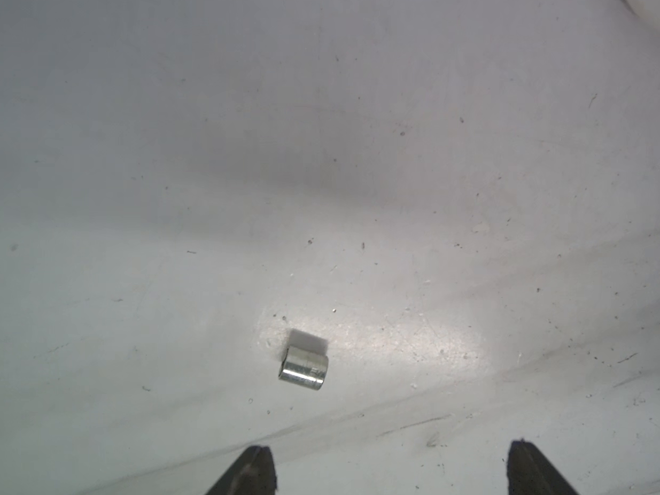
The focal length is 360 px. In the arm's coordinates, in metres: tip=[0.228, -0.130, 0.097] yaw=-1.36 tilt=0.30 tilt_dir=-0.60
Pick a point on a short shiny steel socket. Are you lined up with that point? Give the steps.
Short shiny steel socket: pixel (304, 367)
Where the gripper would land: (337, 315)
Gap right in the picture ≈ -0.017 m
Gap up in the picture ≈ -0.018 m
Picture right, in the arm's axes = (cos(yaw), sin(yaw)) = (cos(-1.36), sin(-1.36)) = (0.209, -0.978)
Picture up, in the arm's axes = (-sin(yaw), cos(yaw)) = (0.978, 0.209)
Move = gap right × picture right + gap up × picture up = -0.017 × (0.209, -0.978) + (-0.018) × (0.978, 0.209) = (-0.021, 0.013) m
New position = tip + move = (0.228, -0.130) + (-0.021, 0.013) = (0.207, -0.117) m
Distance to move = √((-0.021)² + 0.013²) = 0.025 m
Lined up (within 0.02 m)? 0.025 ≥ 0.02, so no
